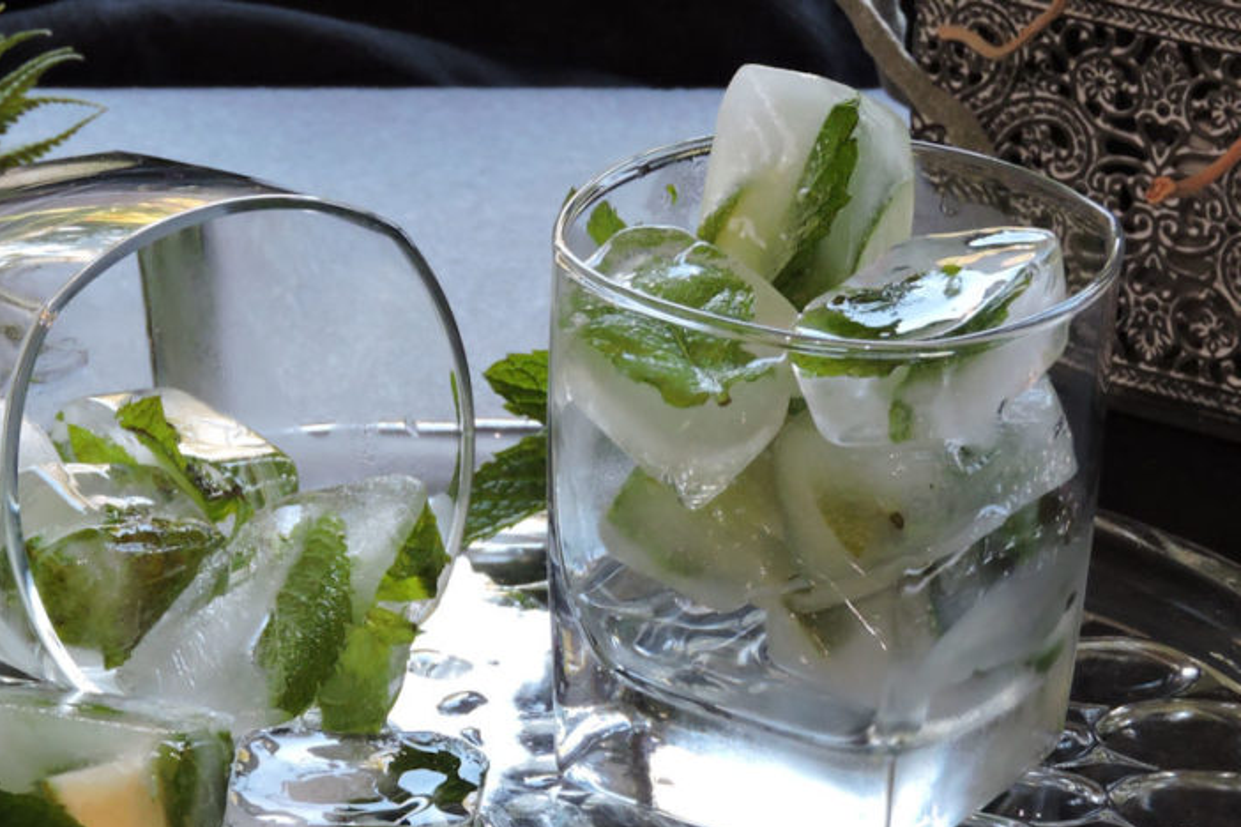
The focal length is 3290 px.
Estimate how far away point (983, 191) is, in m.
0.503
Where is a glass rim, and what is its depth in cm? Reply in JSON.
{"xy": [838, 341], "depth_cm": 43.0}
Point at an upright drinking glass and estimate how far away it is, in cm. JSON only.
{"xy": [821, 520], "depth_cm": 44.4}
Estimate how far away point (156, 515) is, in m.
0.512
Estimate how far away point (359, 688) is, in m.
0.507
